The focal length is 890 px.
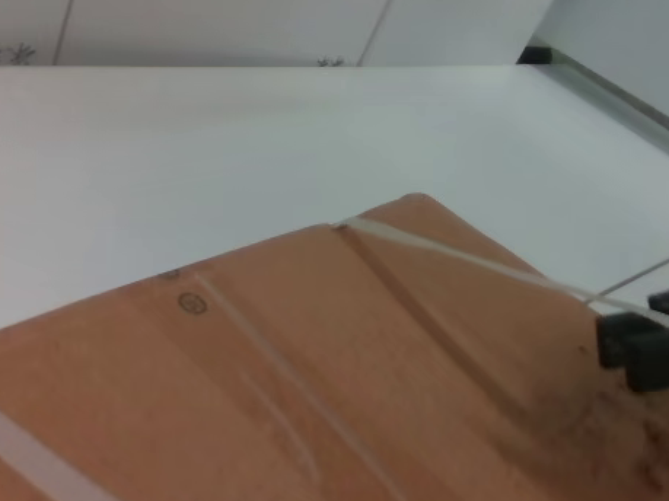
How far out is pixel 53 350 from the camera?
43.3 cm

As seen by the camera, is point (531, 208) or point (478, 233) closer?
point (478, 233)

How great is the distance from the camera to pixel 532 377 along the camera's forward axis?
573 millimetres

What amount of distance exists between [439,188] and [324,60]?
9.02 inches

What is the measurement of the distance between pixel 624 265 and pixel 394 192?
226 millimetres

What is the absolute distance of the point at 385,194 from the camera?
0.75 m

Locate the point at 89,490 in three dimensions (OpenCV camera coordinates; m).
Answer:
(-0.104, 0.102, 0.374)

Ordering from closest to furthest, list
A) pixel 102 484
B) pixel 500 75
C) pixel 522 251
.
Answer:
1. pixel 102 484
2. pixel 522 251
3. pixel 500 75

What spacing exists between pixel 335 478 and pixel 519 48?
92.7cm

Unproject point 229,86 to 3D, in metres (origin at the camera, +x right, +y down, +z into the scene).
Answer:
(-0.096, -0.150, 0.812)

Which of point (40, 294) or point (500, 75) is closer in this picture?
point (40, 294)

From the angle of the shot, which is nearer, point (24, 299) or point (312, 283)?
point (24, 299)

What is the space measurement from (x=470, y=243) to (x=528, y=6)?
1.927ft

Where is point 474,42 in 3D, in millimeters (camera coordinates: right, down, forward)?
(176, -261, 1138)

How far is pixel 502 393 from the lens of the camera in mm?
545

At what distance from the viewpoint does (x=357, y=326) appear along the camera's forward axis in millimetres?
546

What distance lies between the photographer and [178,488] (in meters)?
0.39

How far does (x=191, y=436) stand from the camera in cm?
42.0

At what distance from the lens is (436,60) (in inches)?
43.38

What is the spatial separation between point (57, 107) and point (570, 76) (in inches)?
33.03

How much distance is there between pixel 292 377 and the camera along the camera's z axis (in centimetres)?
48.2

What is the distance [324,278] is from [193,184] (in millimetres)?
134

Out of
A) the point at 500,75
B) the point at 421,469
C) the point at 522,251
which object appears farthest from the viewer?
the point at 500,75
